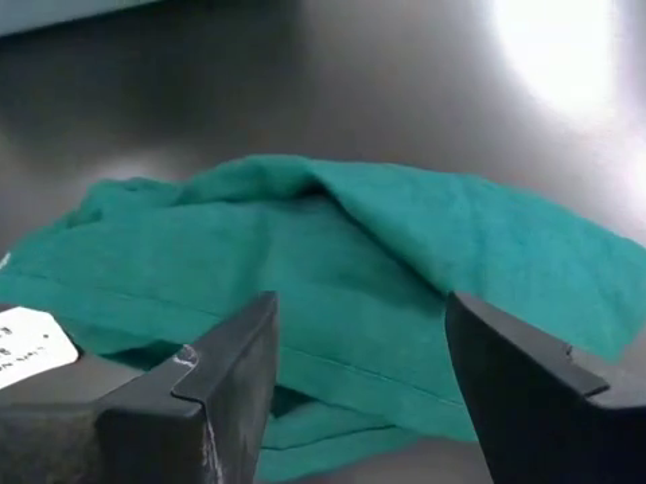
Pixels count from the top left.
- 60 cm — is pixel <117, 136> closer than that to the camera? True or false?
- True.
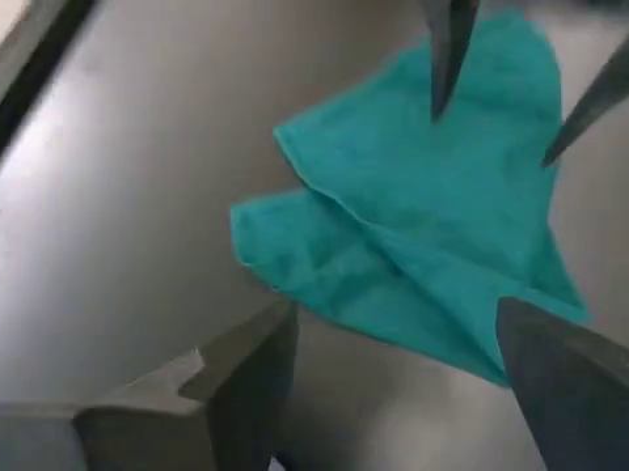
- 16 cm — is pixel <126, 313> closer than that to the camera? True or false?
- False.
